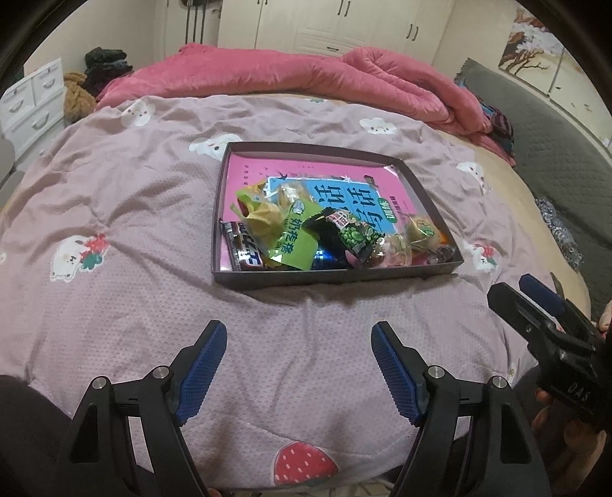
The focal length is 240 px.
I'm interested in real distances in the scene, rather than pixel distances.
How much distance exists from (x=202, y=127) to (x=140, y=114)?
0.633 feet

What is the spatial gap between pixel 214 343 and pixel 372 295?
185mm

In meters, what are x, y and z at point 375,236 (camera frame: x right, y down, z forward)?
(0.072, -0.025, 0.222)

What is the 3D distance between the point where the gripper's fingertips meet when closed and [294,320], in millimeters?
84

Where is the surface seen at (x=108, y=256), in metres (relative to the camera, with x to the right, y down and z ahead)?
(-0.213, -0.006, 0.197)

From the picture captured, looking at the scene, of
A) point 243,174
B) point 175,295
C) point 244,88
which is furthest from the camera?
point 244,88

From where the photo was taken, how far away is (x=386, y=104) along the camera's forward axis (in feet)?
2.12

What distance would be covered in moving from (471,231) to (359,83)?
1.958ft

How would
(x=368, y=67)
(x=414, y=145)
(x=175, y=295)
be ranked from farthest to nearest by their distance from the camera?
(x=368, y=67), (x=414, y=145), (x=175, y=295)

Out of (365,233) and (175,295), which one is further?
(365,233)

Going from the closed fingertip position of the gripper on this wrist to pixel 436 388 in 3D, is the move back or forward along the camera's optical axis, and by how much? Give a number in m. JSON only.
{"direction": "back", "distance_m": 0.067}

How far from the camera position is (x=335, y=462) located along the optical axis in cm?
14.7

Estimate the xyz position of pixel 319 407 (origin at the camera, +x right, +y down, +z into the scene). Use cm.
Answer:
(1.5, 12.2, 17.0)

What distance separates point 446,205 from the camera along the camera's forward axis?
352 mm

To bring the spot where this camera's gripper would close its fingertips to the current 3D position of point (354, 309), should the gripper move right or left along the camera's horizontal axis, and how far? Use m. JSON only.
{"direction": "right", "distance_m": 0.054}

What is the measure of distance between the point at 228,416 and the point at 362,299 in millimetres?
170

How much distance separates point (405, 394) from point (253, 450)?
0.487 ft

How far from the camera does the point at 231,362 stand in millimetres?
177

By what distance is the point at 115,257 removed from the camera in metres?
0.20

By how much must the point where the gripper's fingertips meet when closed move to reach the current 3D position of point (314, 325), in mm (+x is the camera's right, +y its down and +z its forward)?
(13, 24, 84)

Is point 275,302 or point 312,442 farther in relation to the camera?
point 275,302

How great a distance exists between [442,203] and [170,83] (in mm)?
725

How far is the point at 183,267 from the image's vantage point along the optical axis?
8.29 inches

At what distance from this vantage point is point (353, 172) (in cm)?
36.1

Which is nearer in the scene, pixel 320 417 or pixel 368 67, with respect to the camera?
pixel 320 417

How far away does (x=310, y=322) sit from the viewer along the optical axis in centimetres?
21.5

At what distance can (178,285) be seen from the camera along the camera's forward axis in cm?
19.4
